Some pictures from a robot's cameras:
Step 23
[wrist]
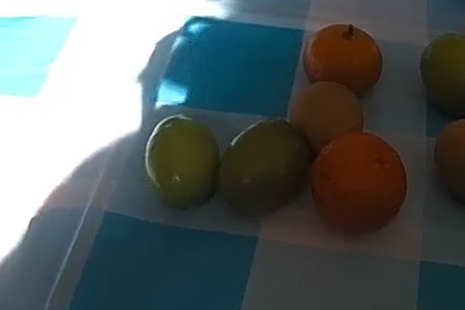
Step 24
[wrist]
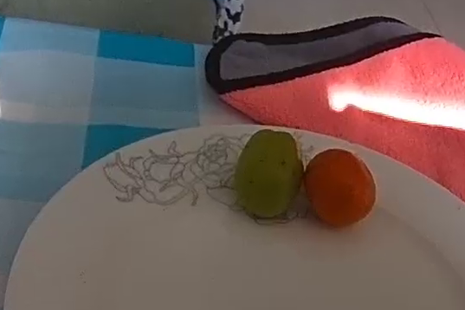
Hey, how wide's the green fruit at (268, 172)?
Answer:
2.8 cm
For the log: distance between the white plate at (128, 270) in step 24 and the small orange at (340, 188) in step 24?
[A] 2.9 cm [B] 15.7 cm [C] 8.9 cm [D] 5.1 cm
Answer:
C
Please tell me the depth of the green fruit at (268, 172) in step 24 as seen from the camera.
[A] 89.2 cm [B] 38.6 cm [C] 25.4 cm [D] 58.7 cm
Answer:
C
